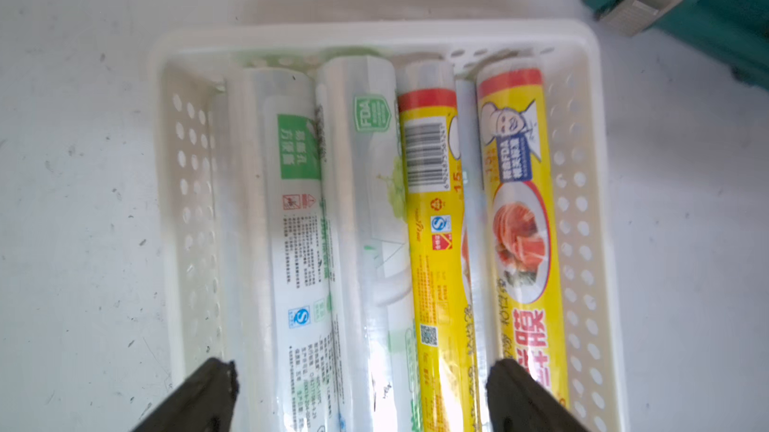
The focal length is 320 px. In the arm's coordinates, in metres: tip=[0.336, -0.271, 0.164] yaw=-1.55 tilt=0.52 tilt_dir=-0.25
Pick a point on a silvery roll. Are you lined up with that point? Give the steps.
Silvery roll: pixel (297, 232)
Spot straight below the gripper: (341, 302)
Offset right in the image: about -0.022 m
Offset up in the image: about 0.035 m
Image right, in the arm's axes = (cos(yaw), sin(yaw)) = (cos(-1.55), sin(-1.55)) = (0.021, -1.000)
Image up, in the arm's axes = (-sin(yaw), cos(yaw)) = (1.000, 0.021)
Move = offset right * image right + offset up * image up = -0.022 * (0.021, -1.000) + 0.035 * (1.000, 0.021) = (0.035, 0.023) m
Goal = tip + move = (0.336, -0.271) + (0.035, 0.023) = (0.371, -0.248) m
Length of the move = sqrt(0.035^2 + 0.023^2) = 0.042 m
Lined up (within 0.02 m)? 0.042 >= 0.02, so no
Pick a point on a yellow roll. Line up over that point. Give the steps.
Yellow roll: pixel (439, 232)
Spot straight below the gripper: (341, 302)
Offset right in the image: about 0.060 m
Offset up in the image: about 0.033 m
Image right, in the arm's axes = (cos(yaw), sin(yaw)) = (cos(-1.55), sin(-1.55)) = (0.021, -1.000)
Image up, in the arm's axes = (-sin(yaw), cos(yaw)) = (1.000, 0.021)
Move = offset right * image right + offset up * image up = 0.060 * (0.021, -1.000) + 0.033 * (1.000, 0.021) = (0.034, -0.059) m
Goal = tip + move = (0.336, -0.271) + (0.034, -0.059) = (0.370, -0.330) m
Length of the move = sqrt(0.034^2 + (-0.059)^2) = 0.068 m
Already lined up (within 0.02 m)? 0.068 >= 0.02, so no
